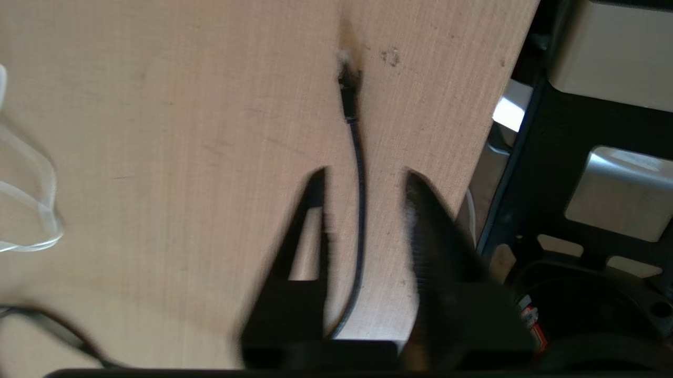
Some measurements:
In camera coordinates, the spot at 156,310 has a depth of 12.6 in.
From the camera's viewpoint, the closer of the spot at 482,138 and the spot at 234,244 is the spot at 482,138.
From the lens, the spot at 458,49 is about 7.6 in away.
The spot at 364,135 appears at a camera distance of 8.7 in.
The depth of the spot at 179,144 is 10.1 in.
The camera sees the spot at 268,186 at a depth of 9.8 in.
